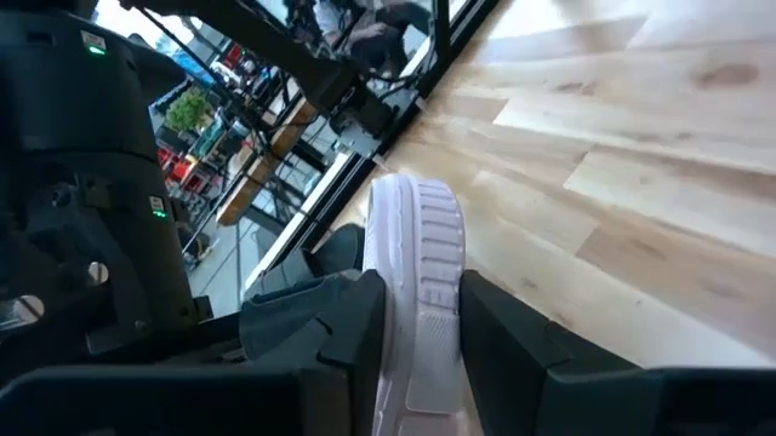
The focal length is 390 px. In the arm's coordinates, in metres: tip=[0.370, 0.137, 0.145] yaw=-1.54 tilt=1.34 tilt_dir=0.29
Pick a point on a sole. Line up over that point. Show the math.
Sole: at (414, 246)
Going straight down, the gripper lands at: (426, 290)
Offset right in the picture ≈ 0.007 m (measured in the arm's xy plane; from this camera angle, the point appears left of the landing spot)
Offset up in the picture ≈ 0.004 m
Picture right, in the arm's axes = (cos(yaw), sin(yaw)) = (cos(-1.54), sin(-1.54)) = (0.031, -1.000)
Picture up, in the arm's axes = (-sin(yaw), cos(yaw)) = (1.000, 0.031)
Move = offset right × picture right + offset up × picture up = 0.007 × (0.031, -1.000) + 0.004 × (1.000, 0.031) = (0.004, -0.007) m
Goal = tip + move = (0.370, 0.137) + (0.004, -0.007) = (0.374, 0.130) m
Distance to move = √(0.004² + (-0.007)²) = 0.008 m
Lined up before the move (within 0.02 m)? 0.008 < 0.02, so yes
